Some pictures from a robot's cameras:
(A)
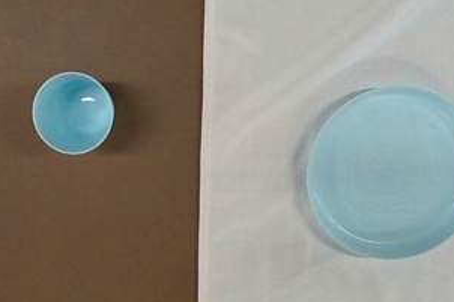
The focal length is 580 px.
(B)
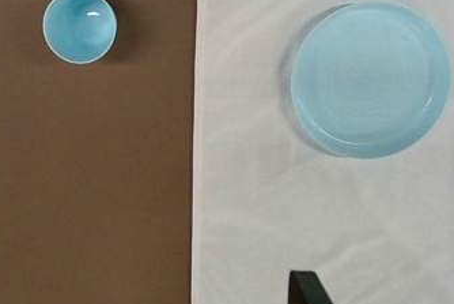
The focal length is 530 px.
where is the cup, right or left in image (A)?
left

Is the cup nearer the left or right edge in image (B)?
left

